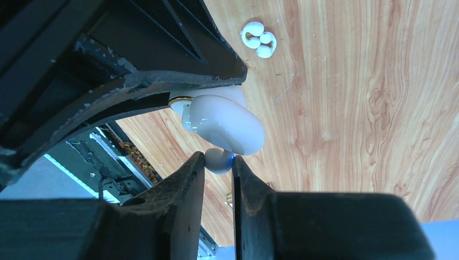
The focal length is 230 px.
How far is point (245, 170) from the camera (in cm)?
10.8
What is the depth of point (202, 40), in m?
0.116
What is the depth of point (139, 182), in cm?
44.1
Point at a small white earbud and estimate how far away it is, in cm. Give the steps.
Location: (254, 27)
Edges: (241, 32), (259, 36)
Span in the image = sqrt((259 - 241)**2 + (36 - 32)**2) = 18 px
Actual span ~ 2.0 cm
Distance = focal length * actual span / span in the image = 230 * 2.0 / 18 = 25.6 cm
